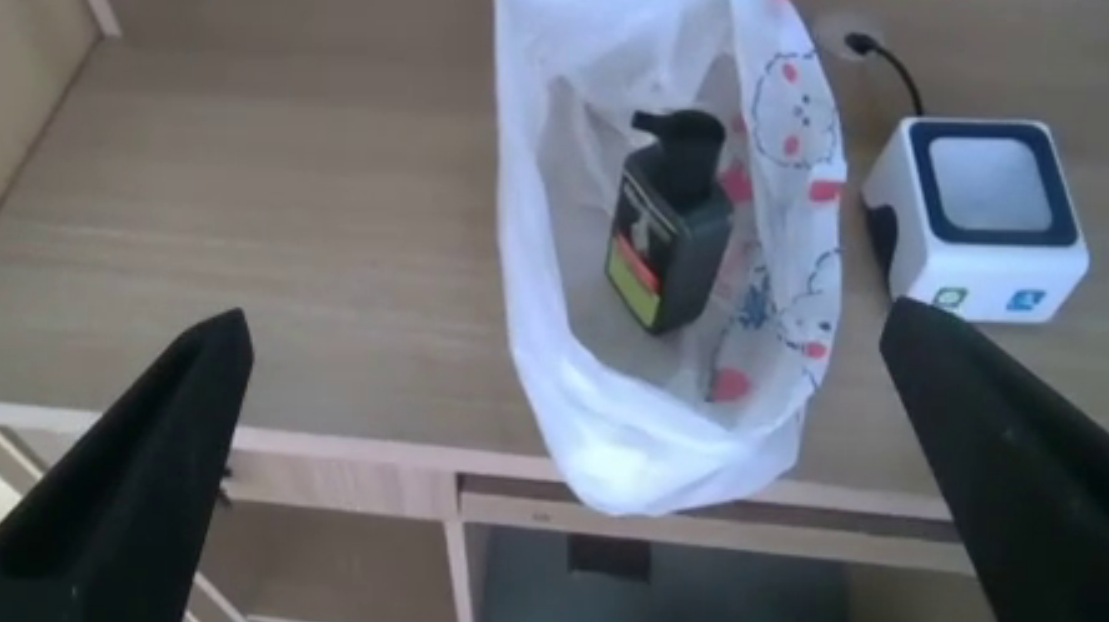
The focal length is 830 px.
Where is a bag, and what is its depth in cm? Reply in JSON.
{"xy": [590, 403], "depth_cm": 38.6}
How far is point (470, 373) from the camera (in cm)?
48.7
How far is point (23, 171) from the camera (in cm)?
57.2
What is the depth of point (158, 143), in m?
0.59
